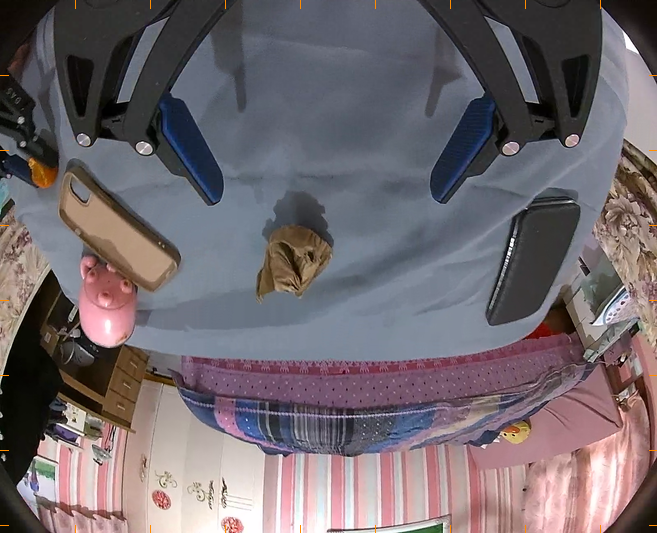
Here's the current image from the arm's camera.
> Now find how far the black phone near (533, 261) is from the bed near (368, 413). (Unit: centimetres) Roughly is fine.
81 centimeters.
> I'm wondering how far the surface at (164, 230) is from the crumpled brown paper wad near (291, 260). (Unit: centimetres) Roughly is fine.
12 centimeters.
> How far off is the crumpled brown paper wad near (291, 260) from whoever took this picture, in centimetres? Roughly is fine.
16 centimeters.
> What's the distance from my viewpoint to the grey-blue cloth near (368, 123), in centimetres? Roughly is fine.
12 centimeters.
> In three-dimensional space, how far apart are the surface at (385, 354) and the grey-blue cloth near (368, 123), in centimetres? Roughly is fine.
26 centimeters.
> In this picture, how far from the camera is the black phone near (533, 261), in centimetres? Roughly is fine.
17 centimeters.
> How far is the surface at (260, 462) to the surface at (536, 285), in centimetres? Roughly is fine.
231 centimeters.
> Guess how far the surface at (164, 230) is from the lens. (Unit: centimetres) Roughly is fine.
17 centimeters.
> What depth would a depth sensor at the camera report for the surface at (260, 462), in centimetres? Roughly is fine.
165 centimeters.
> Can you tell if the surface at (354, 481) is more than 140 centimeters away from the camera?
Yes.
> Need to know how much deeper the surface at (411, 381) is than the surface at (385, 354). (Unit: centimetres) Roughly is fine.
57 centimeters.
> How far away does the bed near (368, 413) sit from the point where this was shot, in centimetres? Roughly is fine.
80 centimeters.
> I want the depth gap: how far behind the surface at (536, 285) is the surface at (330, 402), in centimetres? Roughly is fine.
63 centimeters.
